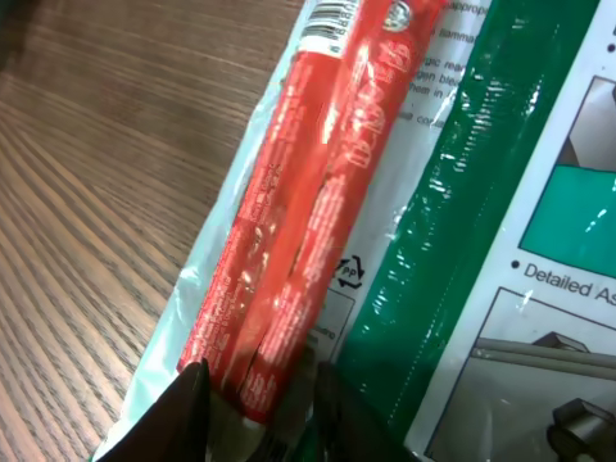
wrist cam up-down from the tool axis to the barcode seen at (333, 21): up by 7.5 centimetres
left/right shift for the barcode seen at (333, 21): right by 1.7 centimetres
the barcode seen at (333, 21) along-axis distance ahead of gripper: 3.8 centimetres
